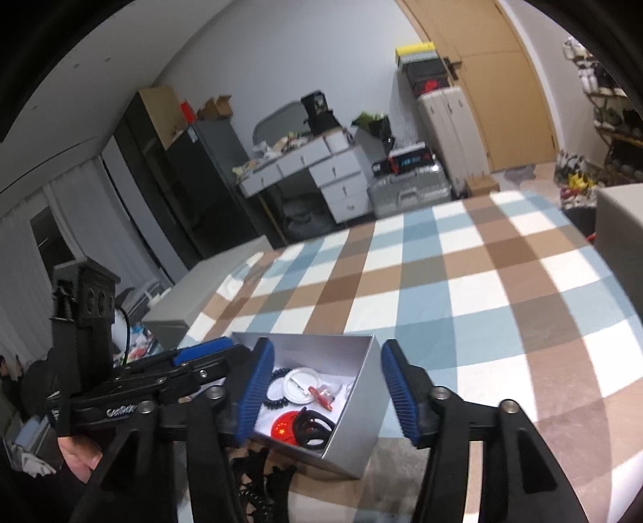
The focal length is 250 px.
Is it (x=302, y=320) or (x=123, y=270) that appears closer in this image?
(x=302, y=320)

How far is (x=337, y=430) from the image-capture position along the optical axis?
0.124 meters

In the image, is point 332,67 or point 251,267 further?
point 332,67

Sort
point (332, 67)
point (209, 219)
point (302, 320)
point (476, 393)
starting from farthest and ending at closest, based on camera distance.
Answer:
point (209, 219) > point (332, 67) > point (302, 320) > point (476, 393)

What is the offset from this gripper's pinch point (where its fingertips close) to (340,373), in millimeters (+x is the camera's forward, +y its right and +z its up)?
(101, 11, -55)

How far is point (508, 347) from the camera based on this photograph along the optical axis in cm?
16.8

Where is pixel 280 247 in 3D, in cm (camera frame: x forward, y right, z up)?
(219.3, -43.0, 29.1)

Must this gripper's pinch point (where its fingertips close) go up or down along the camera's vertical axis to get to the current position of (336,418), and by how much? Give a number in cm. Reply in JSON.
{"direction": "down", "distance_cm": 8.7}

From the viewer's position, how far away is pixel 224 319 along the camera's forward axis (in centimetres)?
47.6

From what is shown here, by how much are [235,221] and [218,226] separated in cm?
24.0

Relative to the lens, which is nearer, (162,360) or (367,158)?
(162,360)

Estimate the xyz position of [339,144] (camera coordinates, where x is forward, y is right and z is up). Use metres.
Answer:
(1.488, 0.078, 0.904)

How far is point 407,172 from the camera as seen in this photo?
124.1 centimetres

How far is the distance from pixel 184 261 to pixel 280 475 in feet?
9.980

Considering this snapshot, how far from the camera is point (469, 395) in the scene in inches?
6.17

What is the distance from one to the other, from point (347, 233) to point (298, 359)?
0.370 meters

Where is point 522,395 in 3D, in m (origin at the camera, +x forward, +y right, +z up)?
(0.129, 0.147, -0.087)

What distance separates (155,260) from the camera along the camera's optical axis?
271.7 cm

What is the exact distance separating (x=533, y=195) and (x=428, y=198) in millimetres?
1004

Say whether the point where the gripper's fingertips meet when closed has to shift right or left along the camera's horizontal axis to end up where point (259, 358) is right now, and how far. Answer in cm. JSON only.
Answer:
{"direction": "left", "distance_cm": 3.0}

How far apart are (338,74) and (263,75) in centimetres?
67.5

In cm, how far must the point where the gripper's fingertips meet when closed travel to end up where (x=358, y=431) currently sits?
6.9

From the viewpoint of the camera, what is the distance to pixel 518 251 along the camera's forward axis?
250mm

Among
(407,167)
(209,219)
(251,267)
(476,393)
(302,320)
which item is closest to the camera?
(476,393)

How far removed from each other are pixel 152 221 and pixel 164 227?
20.1 cm

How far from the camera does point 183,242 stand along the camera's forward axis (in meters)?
2.457

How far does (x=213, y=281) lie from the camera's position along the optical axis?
0.580 metres
